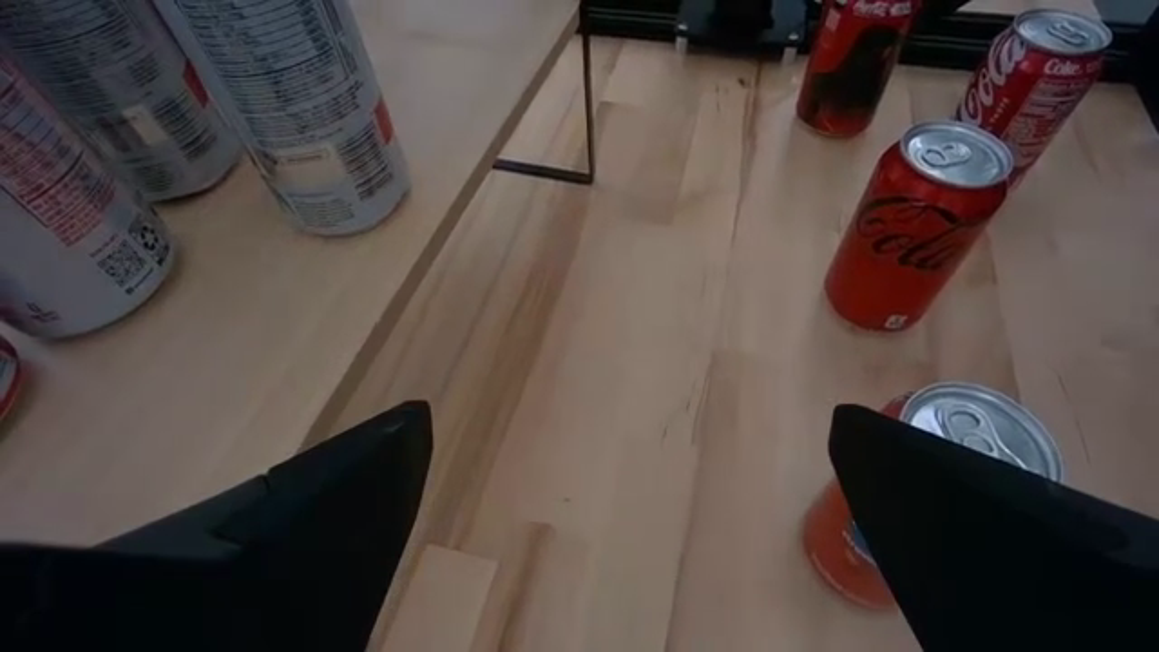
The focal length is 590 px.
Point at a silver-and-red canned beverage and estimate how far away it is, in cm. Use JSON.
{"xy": [1036, 75], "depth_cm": 36.7}
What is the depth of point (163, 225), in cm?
24.1
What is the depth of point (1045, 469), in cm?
20.6
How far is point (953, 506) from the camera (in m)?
0.077
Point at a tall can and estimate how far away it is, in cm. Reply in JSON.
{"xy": [276, 51], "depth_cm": 18.4}
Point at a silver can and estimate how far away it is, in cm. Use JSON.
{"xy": [86, 250], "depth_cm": 20.4}
